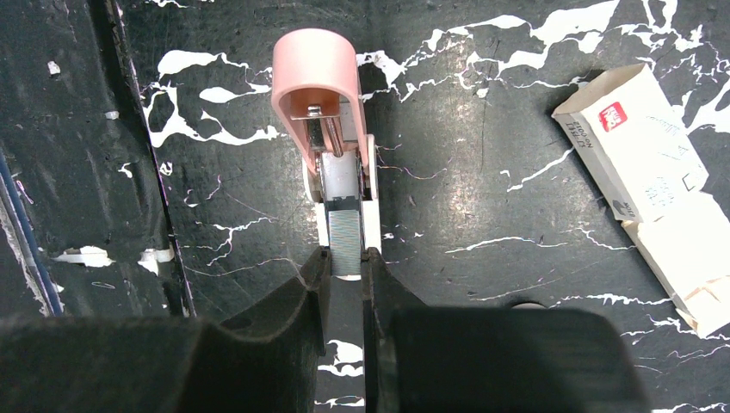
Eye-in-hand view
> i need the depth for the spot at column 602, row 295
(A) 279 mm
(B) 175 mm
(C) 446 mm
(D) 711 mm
B
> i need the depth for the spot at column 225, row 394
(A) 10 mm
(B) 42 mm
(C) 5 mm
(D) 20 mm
B
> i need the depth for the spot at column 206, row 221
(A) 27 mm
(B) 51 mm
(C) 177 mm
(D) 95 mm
C
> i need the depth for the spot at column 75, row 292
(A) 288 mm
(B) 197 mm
B
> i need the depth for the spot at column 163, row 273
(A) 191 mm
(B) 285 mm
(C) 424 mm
A
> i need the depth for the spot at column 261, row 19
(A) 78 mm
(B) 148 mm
B
